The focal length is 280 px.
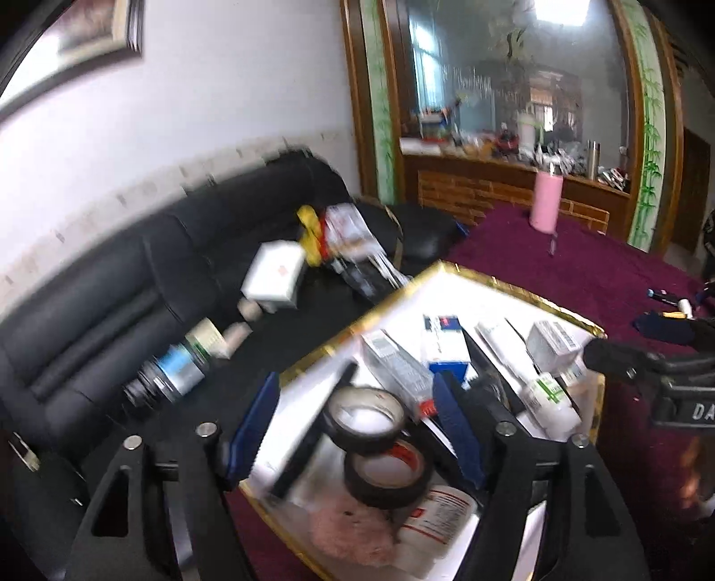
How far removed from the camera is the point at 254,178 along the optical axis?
1.013 metres

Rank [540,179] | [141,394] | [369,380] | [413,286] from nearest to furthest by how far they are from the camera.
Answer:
[369,380] → [413,286] → [540,179] → [141,394]

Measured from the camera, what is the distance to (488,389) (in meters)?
0.193

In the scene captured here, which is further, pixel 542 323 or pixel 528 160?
pixel 528 160

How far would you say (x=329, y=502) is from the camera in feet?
0.445

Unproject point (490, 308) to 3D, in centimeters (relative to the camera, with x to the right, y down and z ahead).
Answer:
(15.8, 0.9, 29.5)

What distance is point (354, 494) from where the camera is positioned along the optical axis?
0.450 feet

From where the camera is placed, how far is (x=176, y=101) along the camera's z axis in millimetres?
726

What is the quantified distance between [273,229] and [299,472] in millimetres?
1015

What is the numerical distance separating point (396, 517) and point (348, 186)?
1.772 m

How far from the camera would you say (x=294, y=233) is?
1112 millimetres

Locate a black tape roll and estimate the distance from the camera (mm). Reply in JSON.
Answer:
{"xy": [363, 414], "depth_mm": 191}

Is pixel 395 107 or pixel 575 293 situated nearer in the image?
pixel 575 293

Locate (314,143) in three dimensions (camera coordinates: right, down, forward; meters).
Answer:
(-0.245, -0.926, 1.417)

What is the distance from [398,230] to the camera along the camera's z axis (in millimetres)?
1178

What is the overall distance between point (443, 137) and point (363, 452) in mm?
1344

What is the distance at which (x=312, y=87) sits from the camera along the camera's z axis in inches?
47.82

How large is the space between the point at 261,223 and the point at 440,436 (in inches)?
40.44
